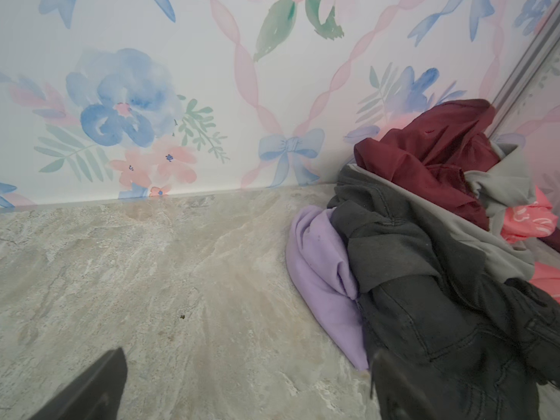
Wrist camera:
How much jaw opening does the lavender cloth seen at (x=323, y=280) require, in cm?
6.7 centimeters.
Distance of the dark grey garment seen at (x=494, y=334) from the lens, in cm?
28.4 centimeters.
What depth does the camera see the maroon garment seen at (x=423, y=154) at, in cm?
36.2 centimeters.
